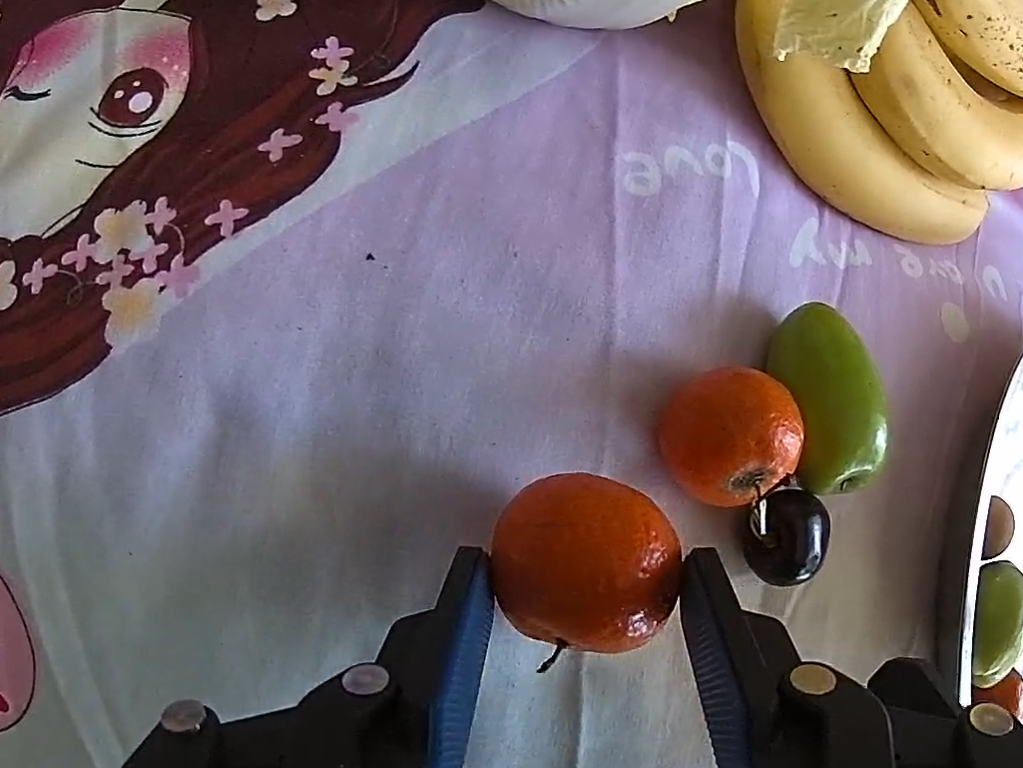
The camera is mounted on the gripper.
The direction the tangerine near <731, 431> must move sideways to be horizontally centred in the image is left.
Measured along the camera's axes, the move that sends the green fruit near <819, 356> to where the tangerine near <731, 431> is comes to 3.2 cm left, 2.1 cm down and 2.0 cm back.
